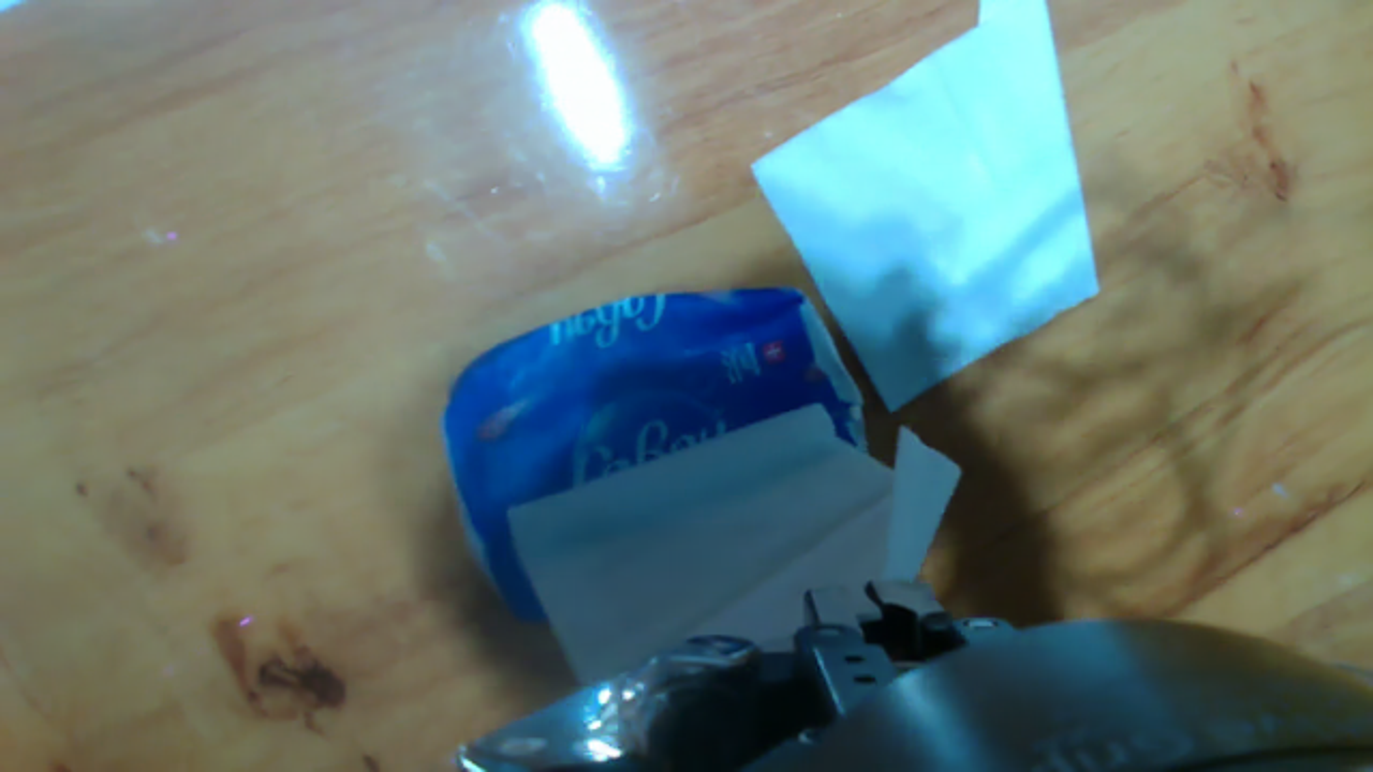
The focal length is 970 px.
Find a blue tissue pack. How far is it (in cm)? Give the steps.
Pixel: (655, 372)
Endpoints: (462, 513), (819, 322)
Apparent size = sqrt((819 - 462)^2 + (513 - 322)^2) = 405 px
Actual size ≈ 14.4 cm
Distance from the camera = focal length * actual size / apparent size = 970 * 14.4 / 405 = 34.5 cm
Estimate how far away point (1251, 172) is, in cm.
40.0
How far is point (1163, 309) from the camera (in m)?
0.406
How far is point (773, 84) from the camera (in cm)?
37.0
